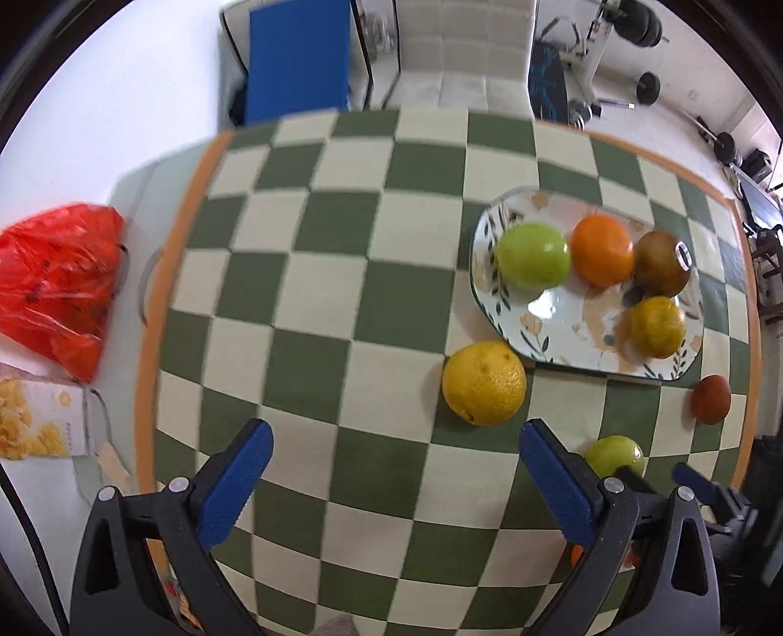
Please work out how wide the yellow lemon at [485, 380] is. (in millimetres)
I'd say 58 mm.
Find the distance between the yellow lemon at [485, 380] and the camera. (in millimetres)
Around 186 mm.
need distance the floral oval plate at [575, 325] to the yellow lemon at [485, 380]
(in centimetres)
The distance is about 11.7 cm.
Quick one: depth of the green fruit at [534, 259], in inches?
It's roughly 7.7 in from the lens.
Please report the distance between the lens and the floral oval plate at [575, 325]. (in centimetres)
Estimated at 23.1 cm.
